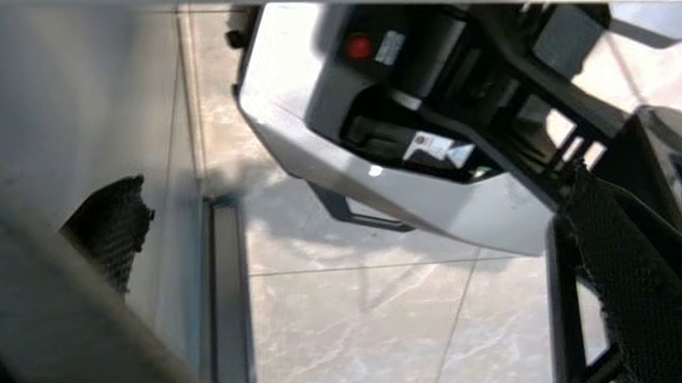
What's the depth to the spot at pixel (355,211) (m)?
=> Roughly 1.102 metres.
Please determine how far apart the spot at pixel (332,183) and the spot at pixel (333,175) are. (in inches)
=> roughly 0.8 inches
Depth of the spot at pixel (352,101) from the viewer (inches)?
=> 35.0 inches.
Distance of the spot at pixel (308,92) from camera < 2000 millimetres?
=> Yes.
